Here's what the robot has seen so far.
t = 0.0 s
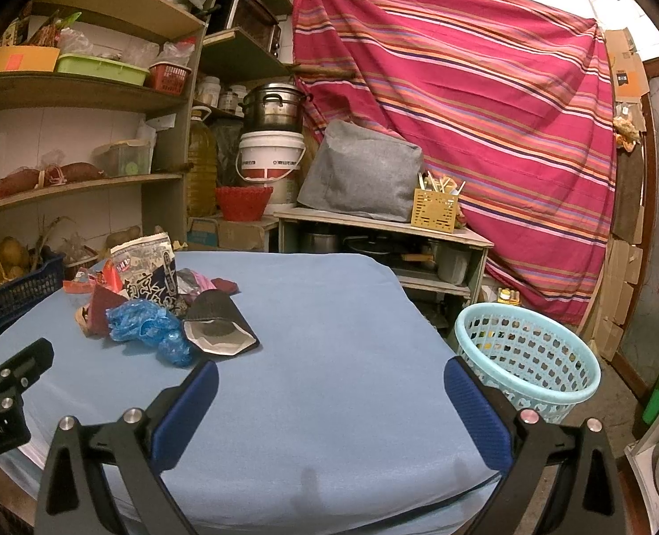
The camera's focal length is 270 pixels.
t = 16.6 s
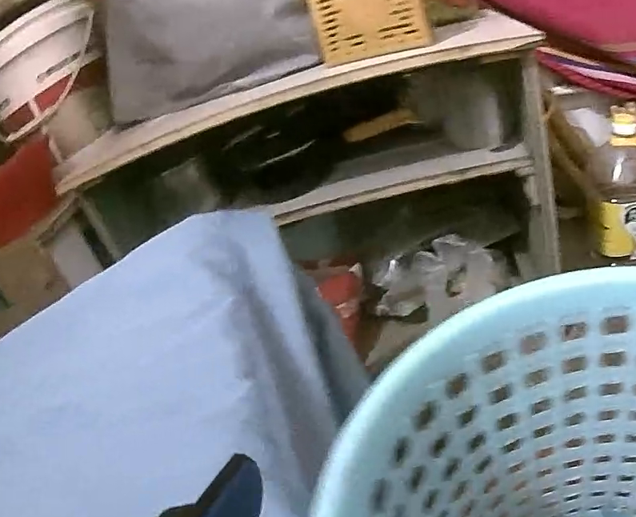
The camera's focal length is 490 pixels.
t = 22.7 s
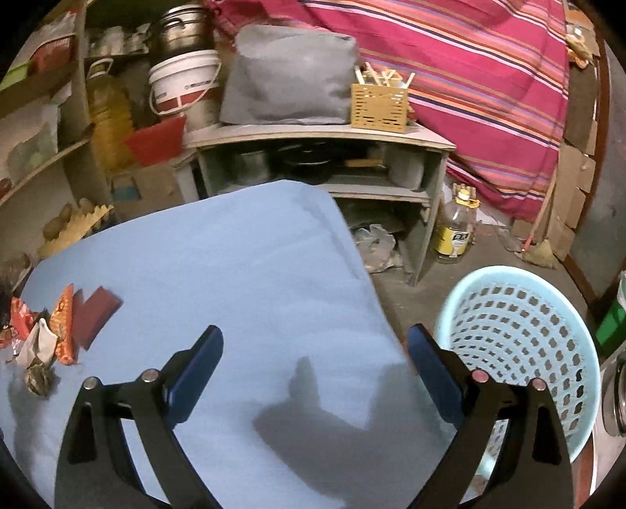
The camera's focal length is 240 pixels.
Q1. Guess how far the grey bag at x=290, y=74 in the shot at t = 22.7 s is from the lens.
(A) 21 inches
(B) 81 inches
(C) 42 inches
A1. (A) 21 inches

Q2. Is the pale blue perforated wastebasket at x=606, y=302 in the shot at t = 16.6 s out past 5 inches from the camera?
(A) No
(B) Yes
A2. (B) Yes

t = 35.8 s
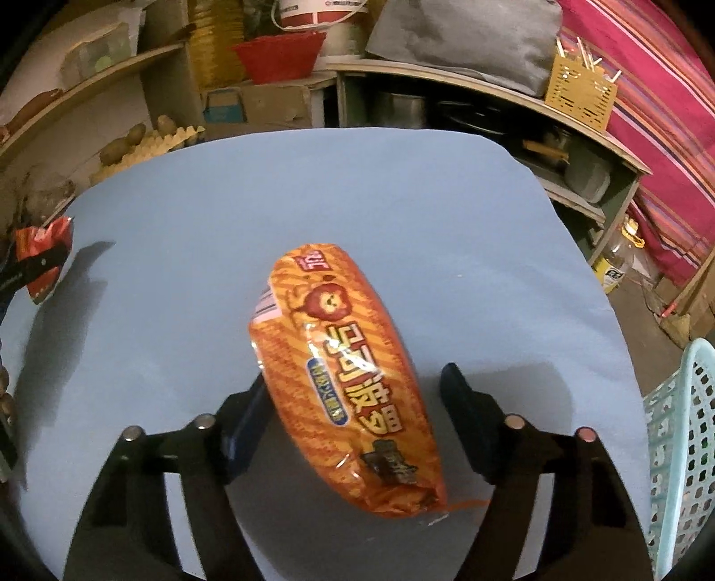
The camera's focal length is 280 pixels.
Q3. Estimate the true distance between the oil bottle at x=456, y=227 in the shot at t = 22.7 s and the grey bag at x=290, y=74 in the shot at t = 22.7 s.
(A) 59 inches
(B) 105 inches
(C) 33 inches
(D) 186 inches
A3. (C) 33 inches

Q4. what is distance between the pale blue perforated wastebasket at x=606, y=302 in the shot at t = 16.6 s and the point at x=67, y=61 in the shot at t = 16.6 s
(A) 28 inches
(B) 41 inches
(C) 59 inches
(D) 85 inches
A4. (B) 41 inches

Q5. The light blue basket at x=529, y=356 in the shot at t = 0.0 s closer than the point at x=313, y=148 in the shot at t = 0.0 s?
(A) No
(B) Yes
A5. (B) Yes

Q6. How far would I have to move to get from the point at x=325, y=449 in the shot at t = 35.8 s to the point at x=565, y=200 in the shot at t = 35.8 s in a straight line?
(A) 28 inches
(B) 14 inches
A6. (A) 28 inches

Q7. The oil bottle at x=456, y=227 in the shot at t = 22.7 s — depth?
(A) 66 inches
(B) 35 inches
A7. (B) 35 inches

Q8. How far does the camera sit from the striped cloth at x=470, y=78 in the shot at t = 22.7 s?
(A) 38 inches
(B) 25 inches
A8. (B) 25 inches

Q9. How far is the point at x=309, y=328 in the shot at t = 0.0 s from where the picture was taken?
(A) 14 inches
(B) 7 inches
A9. (A) 14 inches

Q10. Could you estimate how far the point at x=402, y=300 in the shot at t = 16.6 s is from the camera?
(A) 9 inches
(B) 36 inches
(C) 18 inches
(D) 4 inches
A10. (B) 36 inches

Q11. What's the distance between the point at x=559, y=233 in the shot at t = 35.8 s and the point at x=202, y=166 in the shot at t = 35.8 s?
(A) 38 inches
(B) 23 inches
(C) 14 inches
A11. (C) 14 inches

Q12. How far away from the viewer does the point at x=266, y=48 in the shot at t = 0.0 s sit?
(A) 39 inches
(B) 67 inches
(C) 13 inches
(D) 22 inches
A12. (A) 39 inches

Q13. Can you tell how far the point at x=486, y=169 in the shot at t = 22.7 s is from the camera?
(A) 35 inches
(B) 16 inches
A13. (A) 35 inches

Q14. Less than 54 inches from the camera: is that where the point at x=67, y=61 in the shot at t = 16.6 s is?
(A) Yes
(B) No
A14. (A) Yes

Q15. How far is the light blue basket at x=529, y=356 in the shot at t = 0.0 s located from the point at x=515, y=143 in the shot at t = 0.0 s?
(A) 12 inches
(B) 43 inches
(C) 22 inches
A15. (B) 43 inches

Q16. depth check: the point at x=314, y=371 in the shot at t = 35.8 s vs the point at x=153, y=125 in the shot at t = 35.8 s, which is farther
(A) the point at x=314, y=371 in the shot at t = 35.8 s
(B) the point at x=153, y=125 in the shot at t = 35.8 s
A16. (B) the point at x=153, y=125 in the shot at t = 35.8 s

